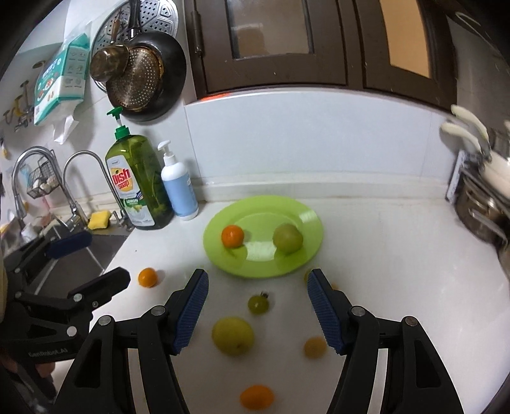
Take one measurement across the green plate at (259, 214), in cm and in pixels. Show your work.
Actual size ~ 21.9 cm
Edge pixels: (203, 236), (322, 236)
Size in the image = 322 - 203 = 119 px
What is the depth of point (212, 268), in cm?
32.4
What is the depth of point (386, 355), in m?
0.165
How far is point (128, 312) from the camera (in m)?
0.254
